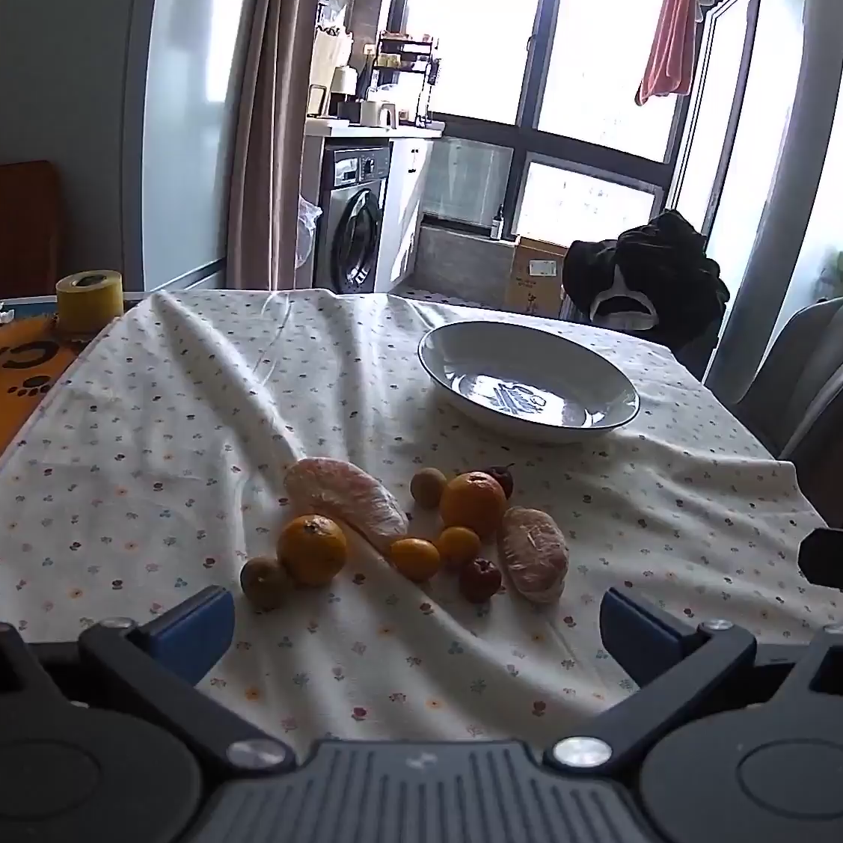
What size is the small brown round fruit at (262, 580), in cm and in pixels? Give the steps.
Real size ≈ 2.8 cm
Edges: (248, 561), (281, 604)
Size in pixels = √((281 - 248)² + (604 - 561)²) = 54 px
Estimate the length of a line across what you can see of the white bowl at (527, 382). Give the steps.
Real size ≈ 20.1 cm
Edges: (419, 359), (639, 408)
Size in pixels = √((639 - 419)² + (408 - 359)²) = 225 px
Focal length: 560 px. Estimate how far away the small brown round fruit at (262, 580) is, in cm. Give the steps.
Distance from the camera = focal length · real size / size in pixels = 560 · 2.8 / 54 = 29.0 cm
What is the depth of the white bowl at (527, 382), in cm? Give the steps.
Distance from the camera = focal length · real size / size in pixels = 560 · 20.1 / 225 = 50.0 cm
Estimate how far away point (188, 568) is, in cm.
29.6
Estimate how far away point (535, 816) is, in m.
0.048
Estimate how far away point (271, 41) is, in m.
1.003
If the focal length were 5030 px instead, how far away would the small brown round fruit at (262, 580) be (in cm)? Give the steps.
Distance from the camera = focal length · real size / size in pixels = 5030 · 2.8 / 54 = 260.8 cm
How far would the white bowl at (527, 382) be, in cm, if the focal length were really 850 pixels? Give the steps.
Distance from the camera = focal length · real size / size in pixels = 850 · 20.1 / 225 = 75.9 cm
